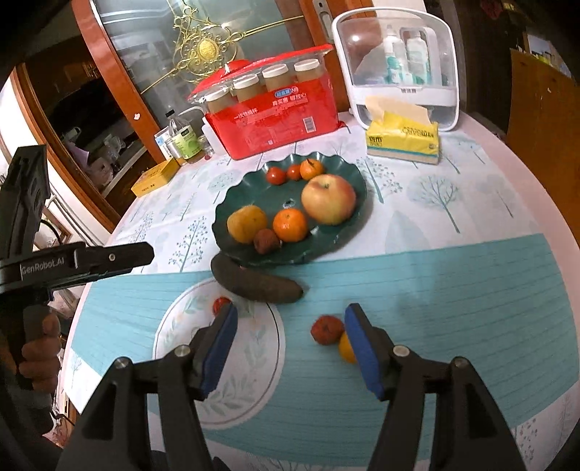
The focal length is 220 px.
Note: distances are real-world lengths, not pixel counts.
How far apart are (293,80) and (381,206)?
329mm

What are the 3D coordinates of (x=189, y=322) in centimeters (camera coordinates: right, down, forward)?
(-13.9, 10.1, 27.0)

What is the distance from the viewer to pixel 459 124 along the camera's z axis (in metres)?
0.37

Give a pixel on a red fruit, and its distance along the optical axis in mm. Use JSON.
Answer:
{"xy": [326, 329], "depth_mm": 192}

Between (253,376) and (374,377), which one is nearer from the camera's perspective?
(374,377)

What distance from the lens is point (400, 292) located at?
0.698 feet

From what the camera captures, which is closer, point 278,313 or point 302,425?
point 302,425

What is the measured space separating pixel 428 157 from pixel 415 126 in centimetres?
5.9

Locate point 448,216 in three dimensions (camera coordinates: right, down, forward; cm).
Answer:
(21.6, -4.5, 24.5)

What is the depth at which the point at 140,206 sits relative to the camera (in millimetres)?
595

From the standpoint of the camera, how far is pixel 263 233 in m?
0.28

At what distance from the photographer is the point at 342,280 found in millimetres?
244

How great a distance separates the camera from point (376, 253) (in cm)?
25.0

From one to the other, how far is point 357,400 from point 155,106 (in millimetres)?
943

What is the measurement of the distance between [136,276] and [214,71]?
24.32 inches

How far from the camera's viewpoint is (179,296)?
306 millimetres

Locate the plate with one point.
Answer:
(232, 207)

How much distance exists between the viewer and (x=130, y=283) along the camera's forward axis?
0.37 meters

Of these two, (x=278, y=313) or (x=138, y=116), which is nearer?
(x=278, y=313)
